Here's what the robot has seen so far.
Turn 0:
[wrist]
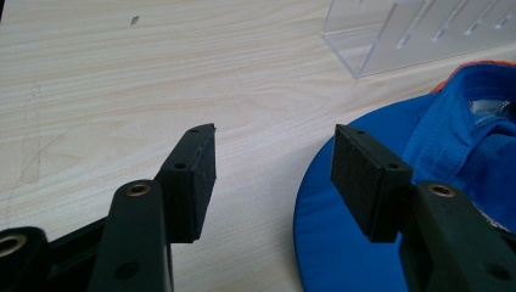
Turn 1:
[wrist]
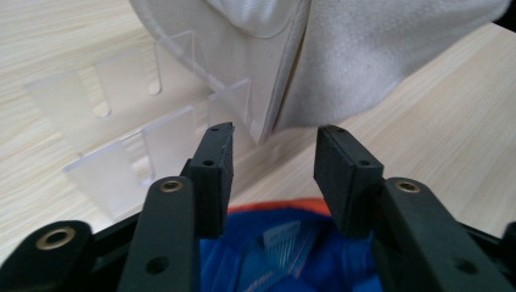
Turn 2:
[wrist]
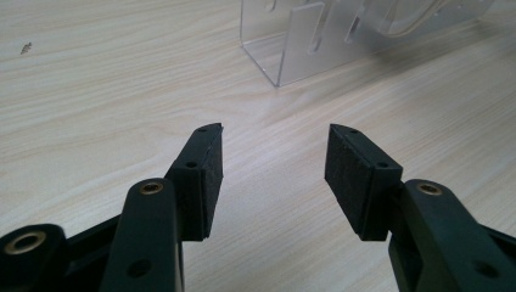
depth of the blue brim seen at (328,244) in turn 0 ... 5.4 in
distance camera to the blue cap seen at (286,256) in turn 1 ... 6.2 in
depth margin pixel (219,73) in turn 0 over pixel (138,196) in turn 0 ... 5.9 in
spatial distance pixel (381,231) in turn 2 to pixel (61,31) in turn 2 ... 11.8 in
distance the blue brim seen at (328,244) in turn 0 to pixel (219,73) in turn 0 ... 6.1 in
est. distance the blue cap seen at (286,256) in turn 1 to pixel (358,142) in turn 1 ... 3.7 in
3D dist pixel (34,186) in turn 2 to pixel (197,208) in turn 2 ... 5.3 in
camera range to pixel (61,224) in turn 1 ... 2.4 in
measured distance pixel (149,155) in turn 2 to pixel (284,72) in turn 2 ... 4.6 in
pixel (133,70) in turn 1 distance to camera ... 6.8 in
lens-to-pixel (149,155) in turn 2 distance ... 6.9 in
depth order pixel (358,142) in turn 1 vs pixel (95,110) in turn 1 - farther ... Pixel (95,110) in turn 1
